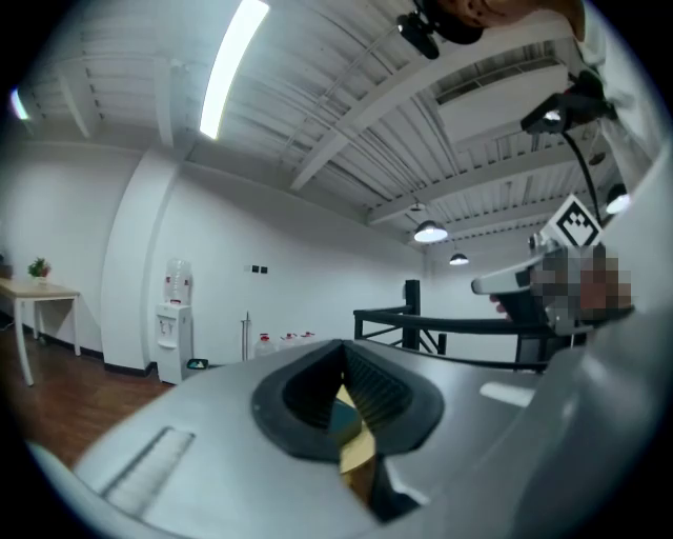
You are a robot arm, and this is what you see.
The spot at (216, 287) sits 1575 mm from the camera.
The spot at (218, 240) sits 1626 mm from the camera.
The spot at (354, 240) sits 3140 mm from the camera.
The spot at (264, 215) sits 2020 mm from the camera.
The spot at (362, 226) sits 3314 mm from the camera.
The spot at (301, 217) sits 2394 mm from the camera.
